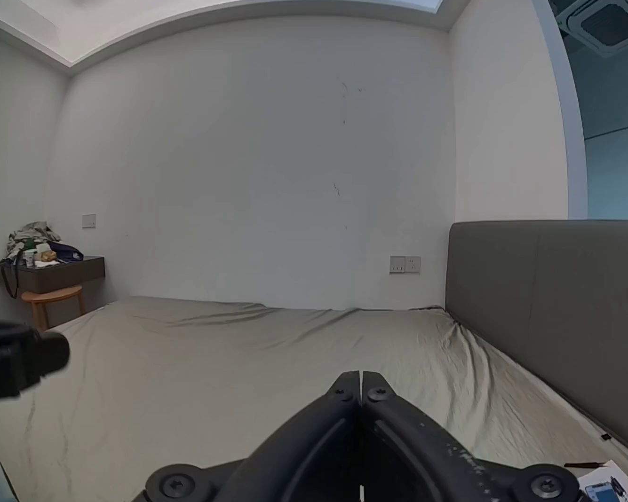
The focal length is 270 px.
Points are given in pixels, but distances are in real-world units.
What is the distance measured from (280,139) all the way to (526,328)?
1456mm

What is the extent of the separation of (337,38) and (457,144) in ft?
3.316

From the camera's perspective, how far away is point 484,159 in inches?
40.55

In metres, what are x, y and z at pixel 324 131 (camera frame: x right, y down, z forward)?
(0.041, -0.662, 1.392)

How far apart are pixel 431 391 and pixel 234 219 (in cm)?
127.1

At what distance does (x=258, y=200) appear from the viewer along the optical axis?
1448mm

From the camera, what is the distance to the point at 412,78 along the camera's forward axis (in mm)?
1319

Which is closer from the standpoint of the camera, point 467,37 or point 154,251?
point 467,37

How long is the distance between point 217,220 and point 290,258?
47.3 cm

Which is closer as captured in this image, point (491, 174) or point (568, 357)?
point (568, 357)

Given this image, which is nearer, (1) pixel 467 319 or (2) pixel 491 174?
(2) pixel 491 174

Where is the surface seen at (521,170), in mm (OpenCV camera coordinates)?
(765, -319, 762)

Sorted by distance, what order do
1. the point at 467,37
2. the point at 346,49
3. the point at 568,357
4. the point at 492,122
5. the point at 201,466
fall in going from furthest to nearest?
1. the point at 346,49
2. the point at 467,37
3. the point at 492,122
4. the point at 568,357
5. the point at 201,466

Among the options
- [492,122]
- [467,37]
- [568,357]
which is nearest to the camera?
[568,357]

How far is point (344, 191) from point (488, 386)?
44.78 inches

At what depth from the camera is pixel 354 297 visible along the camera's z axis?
1.442 meters

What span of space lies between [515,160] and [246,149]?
4.402 feet

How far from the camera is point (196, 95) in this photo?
1431 millimetres

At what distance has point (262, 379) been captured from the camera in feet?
2.431

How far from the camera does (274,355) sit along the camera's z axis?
899 millimetres

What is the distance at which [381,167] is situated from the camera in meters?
1.379

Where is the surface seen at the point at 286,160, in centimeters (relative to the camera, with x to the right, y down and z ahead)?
(-16.1, -49.1, 142.1)

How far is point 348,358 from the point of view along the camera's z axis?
2.877ft
